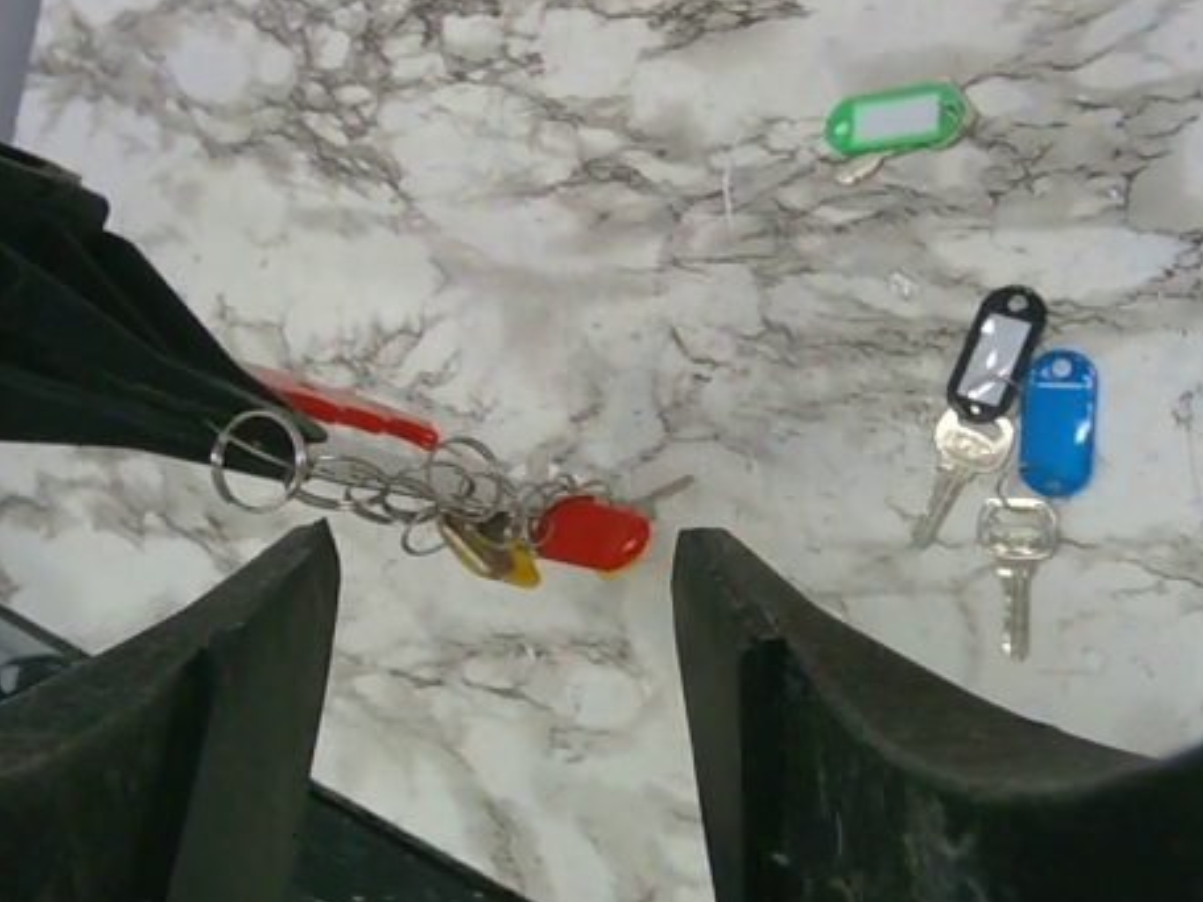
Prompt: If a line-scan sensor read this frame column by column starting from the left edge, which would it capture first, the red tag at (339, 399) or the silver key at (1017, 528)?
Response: the red tag

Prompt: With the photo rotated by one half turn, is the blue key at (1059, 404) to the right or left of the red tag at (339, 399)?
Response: left

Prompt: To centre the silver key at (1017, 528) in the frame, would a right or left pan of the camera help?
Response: right

